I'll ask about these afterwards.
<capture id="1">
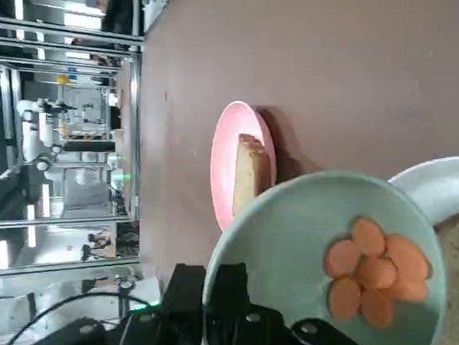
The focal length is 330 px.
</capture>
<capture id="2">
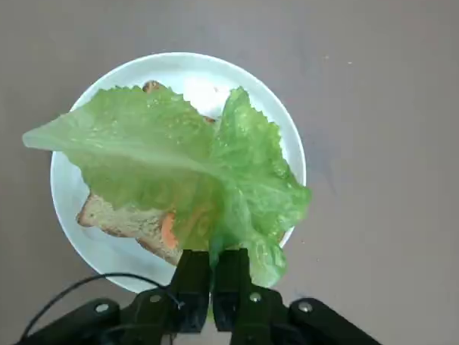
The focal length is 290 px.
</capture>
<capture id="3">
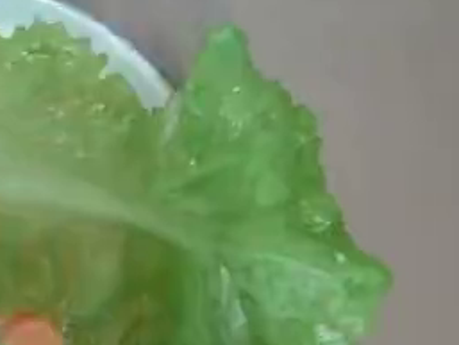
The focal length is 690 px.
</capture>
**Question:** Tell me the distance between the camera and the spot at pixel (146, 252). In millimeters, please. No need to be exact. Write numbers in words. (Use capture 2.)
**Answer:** Two hundred thirty-three millimetres.

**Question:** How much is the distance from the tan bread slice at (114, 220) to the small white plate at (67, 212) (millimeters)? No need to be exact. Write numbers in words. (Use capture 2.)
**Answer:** Thirty-three millimetres.

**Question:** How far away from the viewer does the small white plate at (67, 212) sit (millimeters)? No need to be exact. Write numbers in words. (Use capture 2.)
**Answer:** Two hundred eight millimetres.

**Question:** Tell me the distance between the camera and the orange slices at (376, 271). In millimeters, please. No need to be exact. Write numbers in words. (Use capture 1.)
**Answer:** One hundred sixty-eight millimetres.

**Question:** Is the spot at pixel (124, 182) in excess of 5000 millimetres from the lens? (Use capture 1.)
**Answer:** No.

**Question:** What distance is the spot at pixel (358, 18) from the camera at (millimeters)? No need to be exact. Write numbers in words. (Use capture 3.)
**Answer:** Two hundred sixty-eight millimetres.

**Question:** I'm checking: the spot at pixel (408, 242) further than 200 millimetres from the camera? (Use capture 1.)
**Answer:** No.

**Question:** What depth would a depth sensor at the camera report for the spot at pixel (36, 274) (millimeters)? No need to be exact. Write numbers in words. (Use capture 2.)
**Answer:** Two hundred thirty-one millimetres.

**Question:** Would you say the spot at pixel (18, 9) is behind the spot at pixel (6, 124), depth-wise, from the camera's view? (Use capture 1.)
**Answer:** Yes.

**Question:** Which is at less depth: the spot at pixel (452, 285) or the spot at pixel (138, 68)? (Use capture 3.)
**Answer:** The spot at pixel (138, 68).

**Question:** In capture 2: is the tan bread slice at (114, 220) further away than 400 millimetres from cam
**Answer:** No.

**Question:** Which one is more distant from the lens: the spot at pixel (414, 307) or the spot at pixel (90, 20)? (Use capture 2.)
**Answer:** The spot at pixel (414, 307).

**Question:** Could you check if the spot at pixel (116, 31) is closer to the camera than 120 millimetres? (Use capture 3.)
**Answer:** No.

